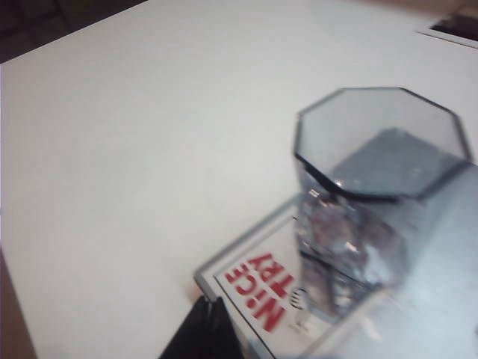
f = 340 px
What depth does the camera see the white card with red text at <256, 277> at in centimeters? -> 23.6 centimetres
